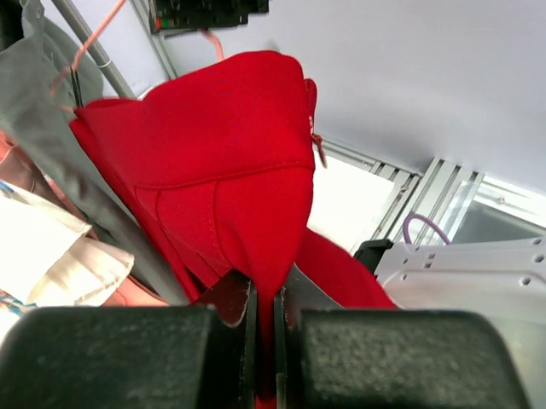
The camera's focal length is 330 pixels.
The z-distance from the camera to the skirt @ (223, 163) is 121 millimetres.
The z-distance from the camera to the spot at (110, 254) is 337 millimetres.
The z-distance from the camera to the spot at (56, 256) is 273 millimetres.
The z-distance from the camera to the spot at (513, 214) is 532 millimetres.
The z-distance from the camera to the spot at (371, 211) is 584 millimetres.
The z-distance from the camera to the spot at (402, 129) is 610 millimetres.
